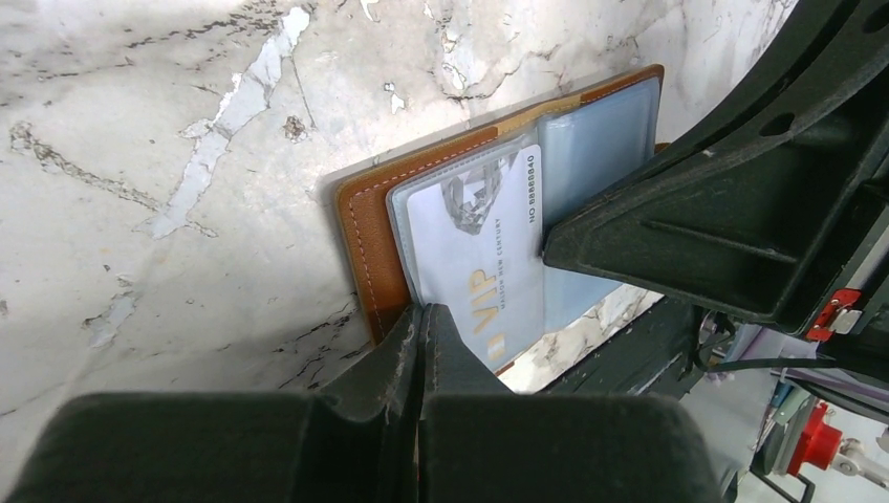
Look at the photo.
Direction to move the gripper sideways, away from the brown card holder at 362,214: right.
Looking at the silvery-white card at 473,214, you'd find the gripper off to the left in this shot.
